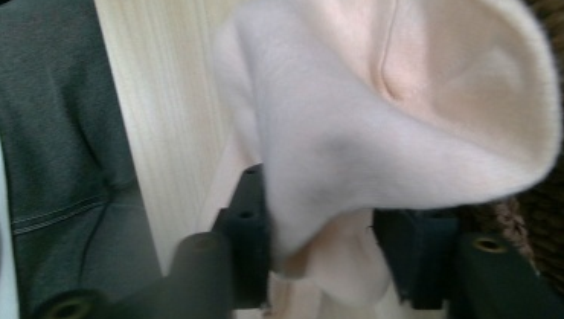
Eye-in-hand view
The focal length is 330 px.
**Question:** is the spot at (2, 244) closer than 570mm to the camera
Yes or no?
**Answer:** Yes

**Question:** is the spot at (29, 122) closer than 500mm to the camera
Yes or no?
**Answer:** Yes

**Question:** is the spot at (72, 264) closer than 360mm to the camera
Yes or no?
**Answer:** Yes

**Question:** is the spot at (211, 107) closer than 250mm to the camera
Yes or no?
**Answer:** Yes

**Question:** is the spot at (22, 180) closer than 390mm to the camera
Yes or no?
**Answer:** Yes

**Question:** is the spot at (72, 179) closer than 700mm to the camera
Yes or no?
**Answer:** Yes

